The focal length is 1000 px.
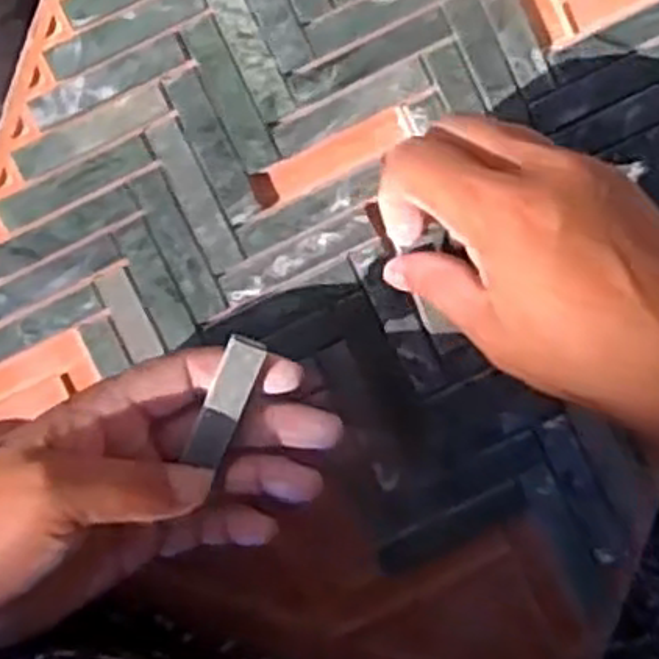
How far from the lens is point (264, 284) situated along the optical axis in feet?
1.31

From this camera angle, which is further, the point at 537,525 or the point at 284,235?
the point at 537,525

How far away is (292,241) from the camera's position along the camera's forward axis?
1.301 ft

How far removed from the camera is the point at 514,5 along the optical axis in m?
0.39

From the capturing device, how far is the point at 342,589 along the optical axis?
1.387ft

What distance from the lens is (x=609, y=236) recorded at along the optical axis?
31.3 centimetres

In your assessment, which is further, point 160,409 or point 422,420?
point 422,420

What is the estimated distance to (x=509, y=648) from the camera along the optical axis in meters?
0.44

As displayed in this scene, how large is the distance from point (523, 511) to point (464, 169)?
0.17m

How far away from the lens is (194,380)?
35.6cm

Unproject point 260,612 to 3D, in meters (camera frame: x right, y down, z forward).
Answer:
(-0.029, 0.110, 0.412)

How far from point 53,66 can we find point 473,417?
0.22 m

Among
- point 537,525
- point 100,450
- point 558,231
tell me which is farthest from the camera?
point 537,525

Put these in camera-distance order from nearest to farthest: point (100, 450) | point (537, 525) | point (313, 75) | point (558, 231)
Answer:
1. point (558, 231)
2. point (100, 450)
3. point (313, 75)
4. point (537, 525)

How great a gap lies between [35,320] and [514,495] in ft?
0.67

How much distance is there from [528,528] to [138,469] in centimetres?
17.8

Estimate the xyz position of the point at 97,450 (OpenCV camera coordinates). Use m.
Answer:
(-0.079, 0.041, 0.340)

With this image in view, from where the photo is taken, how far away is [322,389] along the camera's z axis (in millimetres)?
410

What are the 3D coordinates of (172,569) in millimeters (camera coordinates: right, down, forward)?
(-63, 94, 408)

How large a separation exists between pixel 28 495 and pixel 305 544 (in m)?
0.14

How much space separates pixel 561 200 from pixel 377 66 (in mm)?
110

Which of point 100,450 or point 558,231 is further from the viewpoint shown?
point 100,450

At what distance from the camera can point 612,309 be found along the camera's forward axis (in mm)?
307
